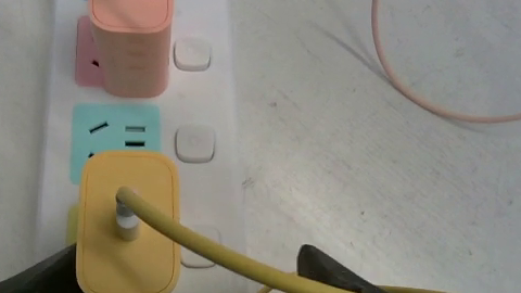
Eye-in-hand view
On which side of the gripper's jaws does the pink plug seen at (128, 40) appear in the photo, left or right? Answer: left
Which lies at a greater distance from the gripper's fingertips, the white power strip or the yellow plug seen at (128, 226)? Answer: white power strip
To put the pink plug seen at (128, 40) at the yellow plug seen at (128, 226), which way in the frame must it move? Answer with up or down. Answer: down
